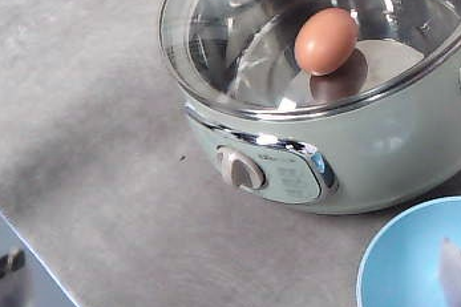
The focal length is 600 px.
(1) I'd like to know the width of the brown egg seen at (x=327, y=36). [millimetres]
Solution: 53 millimetres
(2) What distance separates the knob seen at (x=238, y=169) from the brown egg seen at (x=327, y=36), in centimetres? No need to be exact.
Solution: 13 centimetres
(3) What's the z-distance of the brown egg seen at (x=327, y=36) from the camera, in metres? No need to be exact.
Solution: 0.45 metres
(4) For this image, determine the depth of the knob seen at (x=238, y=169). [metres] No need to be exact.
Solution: 0.40 metres
